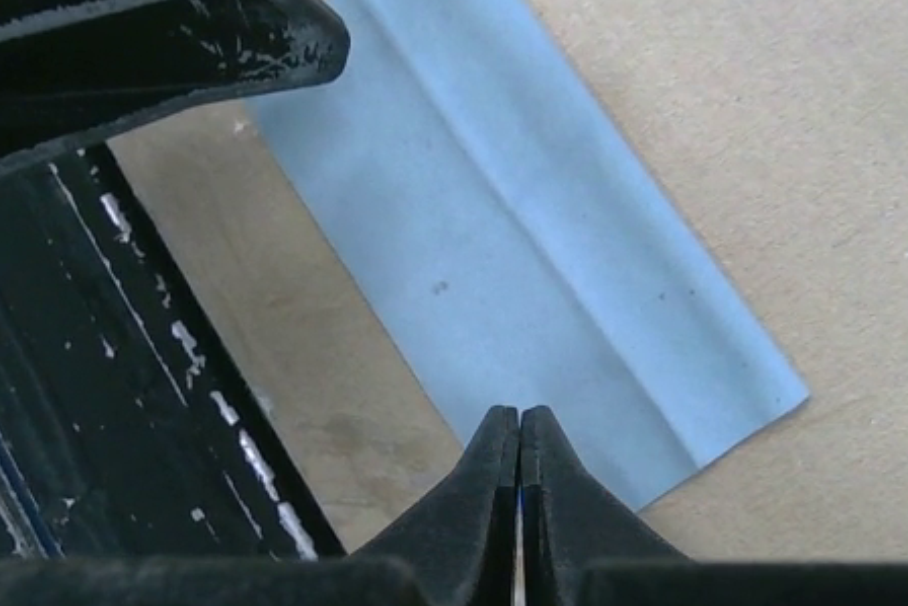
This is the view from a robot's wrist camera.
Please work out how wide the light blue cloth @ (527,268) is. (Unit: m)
0.067
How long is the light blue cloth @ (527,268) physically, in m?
0.135
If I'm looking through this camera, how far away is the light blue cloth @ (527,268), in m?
0.175
